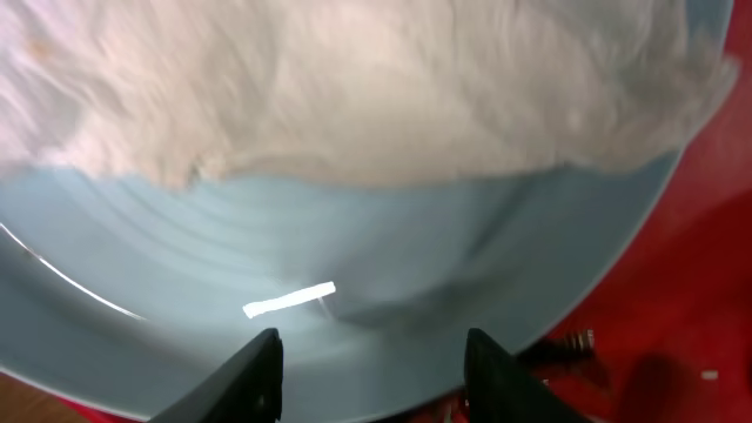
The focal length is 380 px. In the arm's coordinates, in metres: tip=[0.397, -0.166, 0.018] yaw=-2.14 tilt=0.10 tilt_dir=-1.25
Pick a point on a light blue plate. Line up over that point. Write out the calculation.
Light blue plate: pixel (450, 257)
Going straight down, the gripper lands at: (368, 299)
Offset right in the image ~ 0.023 m
Offset up in the image ~ 0.015 m
Image right, in the arm's axes = (cos(yaw), sin(yaw)) = (cos(-2.14), sin(-2.14)) = (-0.539, -0.842)
Image up, in the arm's axes = (-sin(yaw), cos(yaw)) = (0.842, -0.539)
Move = offset right * image right + offset up * image up = 0.023 * (-0.539, -0.842) + 0.015 * (0.842, -0.539) = (0.000, -0.027) m
Target = tip + move = (0.397, -0.166) + (0.000, -0.027) = (0.397, -0.193) m
Length of the move = sqrt(0.000**2 + (-0.027)**2) = 0.027 m
Already lined up (within 0.02 m)? 0.027 >= 0.02, so no
